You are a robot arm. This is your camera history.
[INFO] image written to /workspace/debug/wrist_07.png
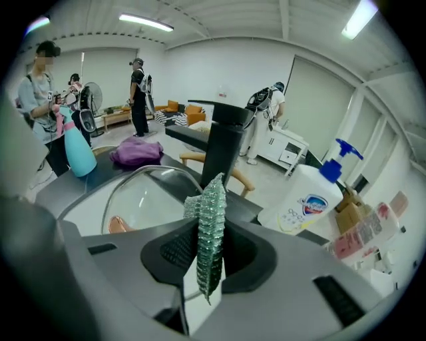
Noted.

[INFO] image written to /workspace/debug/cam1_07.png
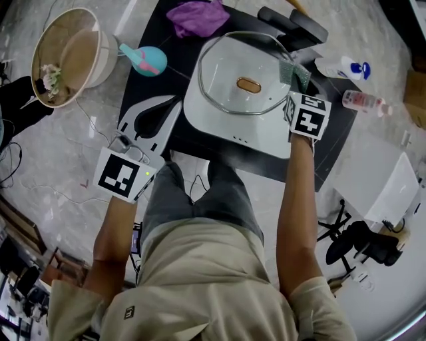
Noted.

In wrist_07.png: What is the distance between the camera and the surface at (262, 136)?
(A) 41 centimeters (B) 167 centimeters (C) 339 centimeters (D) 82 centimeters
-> (B)
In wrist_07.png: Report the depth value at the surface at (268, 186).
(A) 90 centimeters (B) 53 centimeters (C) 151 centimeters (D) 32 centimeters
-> (C)
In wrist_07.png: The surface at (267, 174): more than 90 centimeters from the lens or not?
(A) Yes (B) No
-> (A)
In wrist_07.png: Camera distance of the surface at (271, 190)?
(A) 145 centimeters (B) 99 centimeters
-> (A)
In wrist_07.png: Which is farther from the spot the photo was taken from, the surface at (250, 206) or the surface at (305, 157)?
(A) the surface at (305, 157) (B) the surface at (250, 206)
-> (A)
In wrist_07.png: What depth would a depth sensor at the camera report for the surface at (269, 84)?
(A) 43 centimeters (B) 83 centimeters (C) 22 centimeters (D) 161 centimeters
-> (D)
